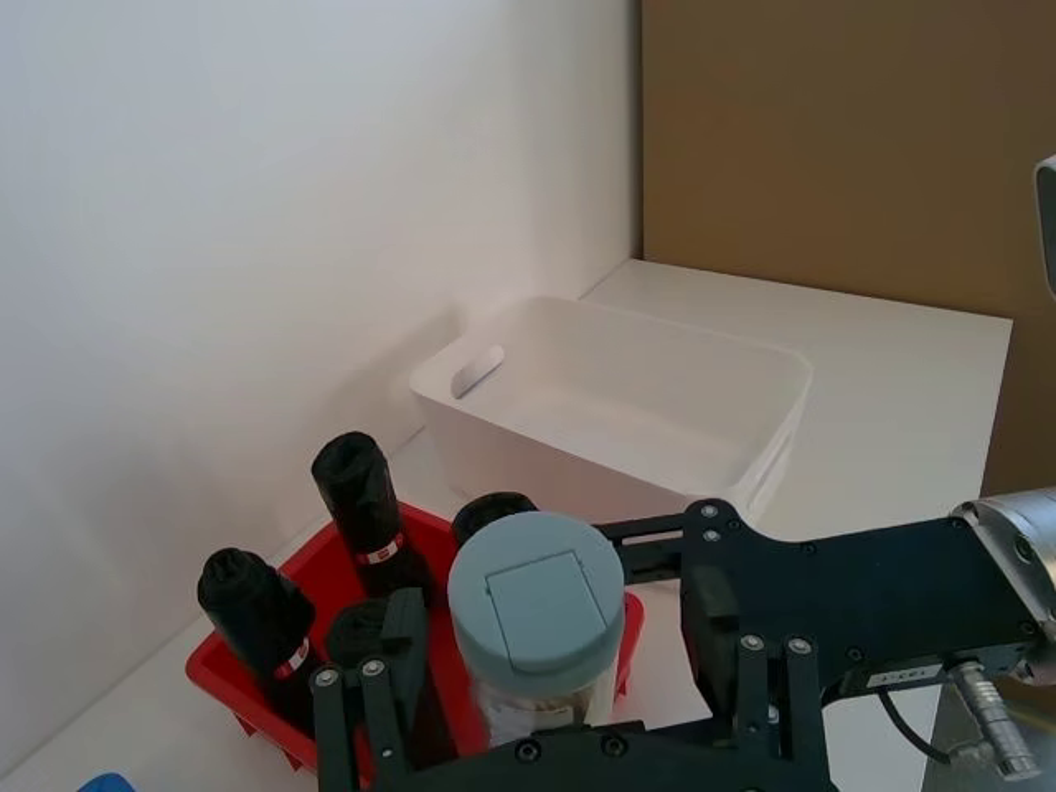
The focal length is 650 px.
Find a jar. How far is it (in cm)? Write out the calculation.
Location: (537, 581)
Edge pixels: (455, 639), (622, 606)
Span in the image = √((622 - 455)² + (639 - 606)²) = 170 px
Physical span ≈ 4.6 cm
Depth = focal length × physical span / span in the image = 650 × 4.6 / 170 = 17.6 cm
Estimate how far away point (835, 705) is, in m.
0.42
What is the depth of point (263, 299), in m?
0.51
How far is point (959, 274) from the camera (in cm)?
77.2
